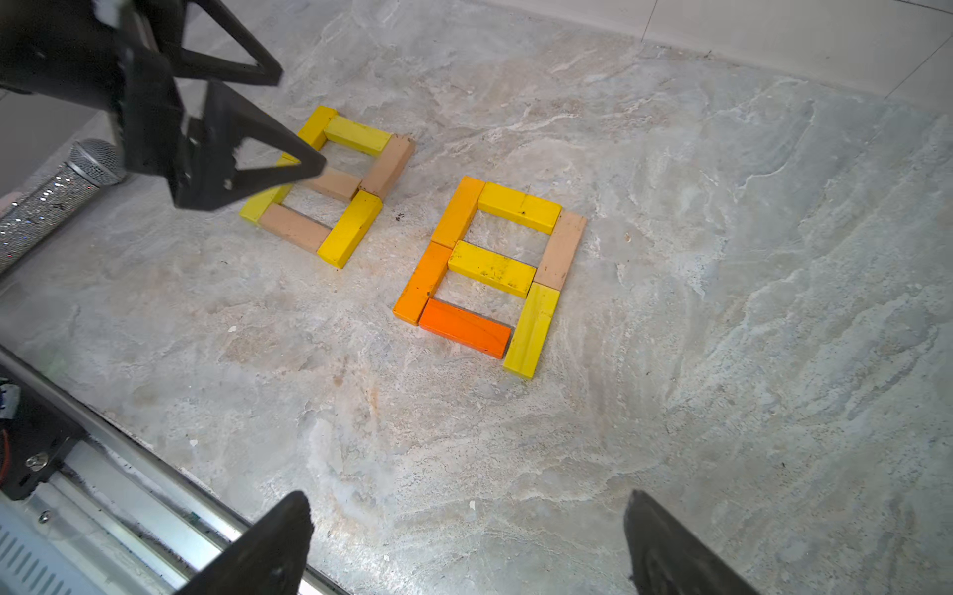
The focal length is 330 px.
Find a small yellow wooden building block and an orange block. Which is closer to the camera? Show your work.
Small yellow wooden building block: pixel (345, 236), depth ~ 37.5 cm
Orange block: pixel (448, 321), depth ~ 33.5 cm
Compare the depths: 33.5 < 37.5
Answer: orange block
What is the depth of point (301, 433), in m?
0.321
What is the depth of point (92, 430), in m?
0.332
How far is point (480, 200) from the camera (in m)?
0.385
